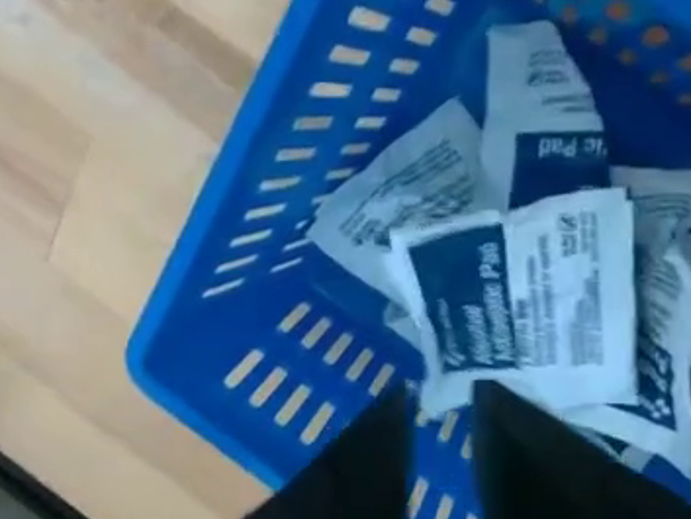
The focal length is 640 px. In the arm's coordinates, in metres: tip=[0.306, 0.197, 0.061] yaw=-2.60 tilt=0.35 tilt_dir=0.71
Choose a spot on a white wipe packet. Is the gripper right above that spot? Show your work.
White wipe packet: pixel (517, 310)
Spot straight below the gripper: (469, 342)
Offset right in the picture: about 0.010 m
Offset up in the picture: about 0.008 m
Picture right, in the arm's axes = (cos(yaw), sin(yaw)) = (cos(-2.60), sin(-2.60)) = (-0.857, -0.516)
Picture up, in the arm's axes = (-sin(yaw), cos(yaw)) = (0.516, -0.857)
Move = offset right * picture right + offset up * picture up = 0.010 * (-0.857, -0.516) + 0.008 * (0.516, -0.857) = (-0.004, -0.012) m
Goal = tip + move = (0.306, 0.197) + (-0.004, -0.012) = (0.302, 0.185) m
Distance to move = sqrt((-0.004)^2 + (-0.012)^2) = 0.013 m
Lined up (within 0.02 m)? 0.013 < 0.02, so yes
